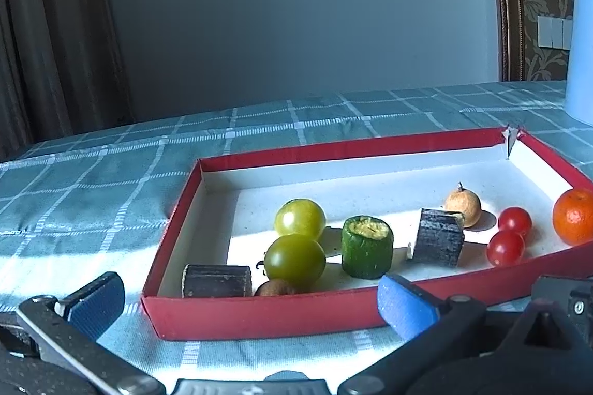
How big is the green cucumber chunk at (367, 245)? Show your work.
Physical span ~ 3.9 cm
Edges: (366, 279), (368, 215)
Apparent span = sqrt((368 - 366)**2 + (279 - 215)**2) = 64 px
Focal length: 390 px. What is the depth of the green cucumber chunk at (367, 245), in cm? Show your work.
Distance from the camera = focal length * physical span / apparent span = 390 * 3.9 / 64 = 23.8 cm
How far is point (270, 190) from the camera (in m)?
0.346
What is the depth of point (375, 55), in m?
1.057
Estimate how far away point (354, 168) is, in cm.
34.0
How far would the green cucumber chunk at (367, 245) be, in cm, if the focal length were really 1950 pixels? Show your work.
Distance from the camera = focal length * physical span / apparent span = 1950 * 3.9 / 64 = 118.8 cm
